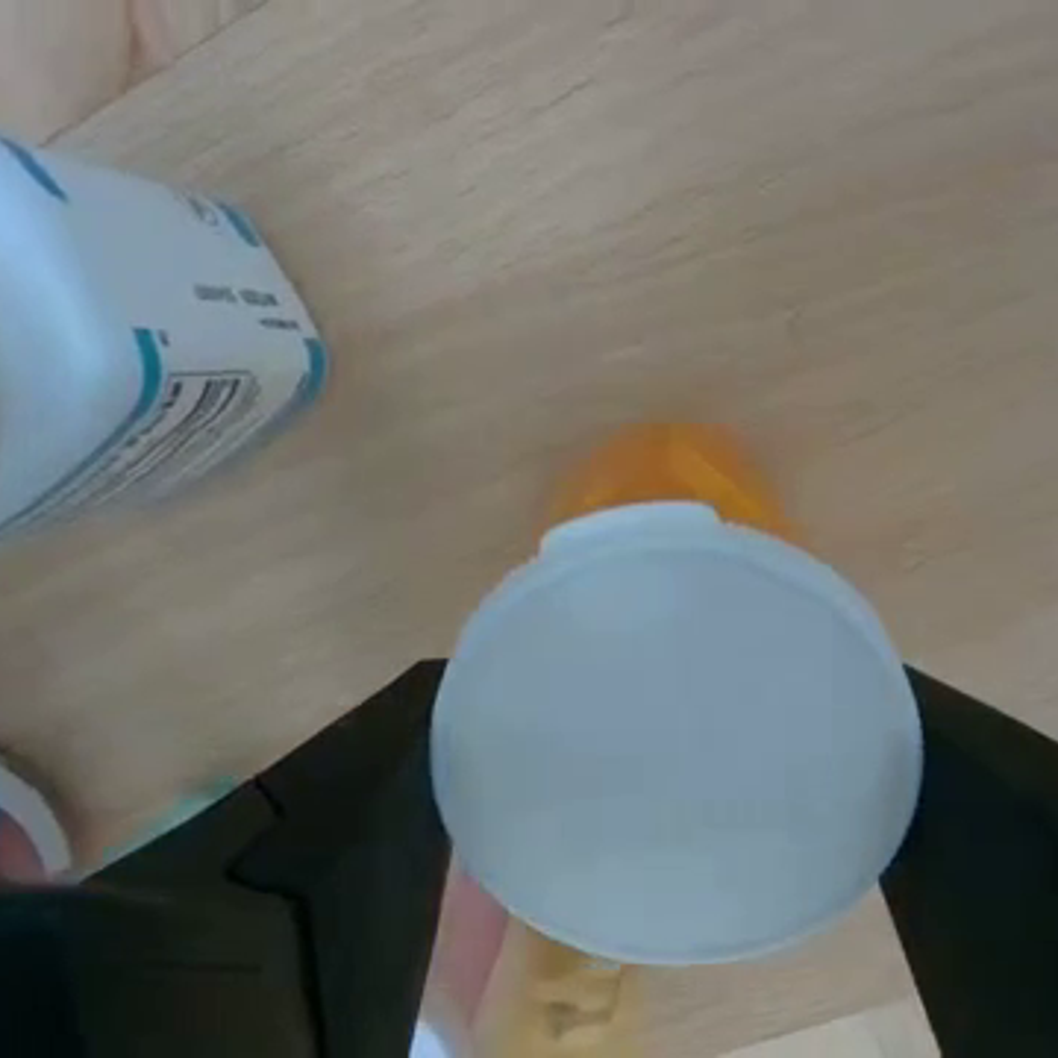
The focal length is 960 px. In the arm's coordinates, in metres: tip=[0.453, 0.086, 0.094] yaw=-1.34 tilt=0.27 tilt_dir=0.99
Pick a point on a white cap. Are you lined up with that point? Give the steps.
White cap: at (677, 730)
Going straight down, the gripper lands at: (647, 704)
Error right in the picture: about 0.005 m
Error up in the picture: about 0.007 m, after correcting for the viewing angle (in raw pixels, the point is below the landing spot)
Picture right, in the arm's axes = (cos(yaw), sin(yaw)) = (cos(-1.34), sin(-1.34)) = (0.229, -0.973)
Picture up, in the arm's axes = (-sin(yaw), cos(yaw)) = (0.973, 0.229)
Move = error right * picture right + error up * picture up = 0.005 * (0.229, -0.973) + 0.007 * (0.973, 0.229) = (0.008, -0.003) m
Goal = tip + move = (0.453, 0.086) + (0.008, -0.003) = (0.461, 0.083) m
Length of the move = sqrt(0.008^2 + (-0.003)^2) = 0.009 m
Lined up (within 0.02 m)? 0.009 < 0.02, so yes
